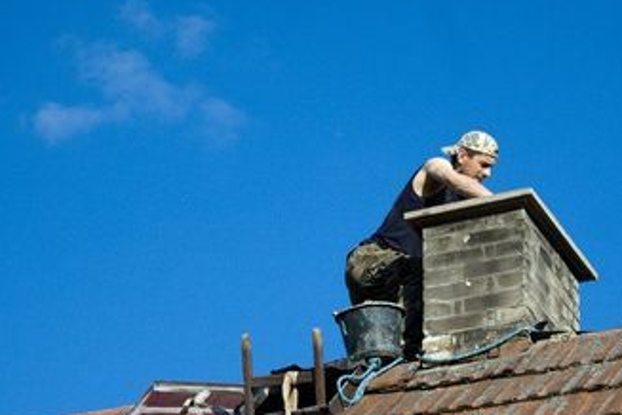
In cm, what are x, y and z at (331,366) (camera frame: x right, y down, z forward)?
(12, 94, 1226)

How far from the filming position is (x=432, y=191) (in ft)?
43.8

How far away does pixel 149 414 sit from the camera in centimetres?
1229

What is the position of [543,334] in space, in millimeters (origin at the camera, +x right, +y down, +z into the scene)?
(1363, 743, 12195)

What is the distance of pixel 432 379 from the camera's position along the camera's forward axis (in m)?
11.9

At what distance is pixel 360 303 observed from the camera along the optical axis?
12.8m

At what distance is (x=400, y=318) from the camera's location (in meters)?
12.6

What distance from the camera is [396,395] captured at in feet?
39.1

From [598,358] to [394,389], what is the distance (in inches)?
48.7

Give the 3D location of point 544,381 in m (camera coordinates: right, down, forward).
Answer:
(1.29, 0.96, 11.41)

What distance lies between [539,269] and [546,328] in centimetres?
47

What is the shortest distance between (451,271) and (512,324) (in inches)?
23.0

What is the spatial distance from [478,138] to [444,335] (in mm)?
1554

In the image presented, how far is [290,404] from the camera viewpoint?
469 inches

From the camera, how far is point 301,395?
40.1 ft

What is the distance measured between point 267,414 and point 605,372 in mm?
2017

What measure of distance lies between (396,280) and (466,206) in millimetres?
780

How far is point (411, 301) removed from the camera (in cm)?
1313
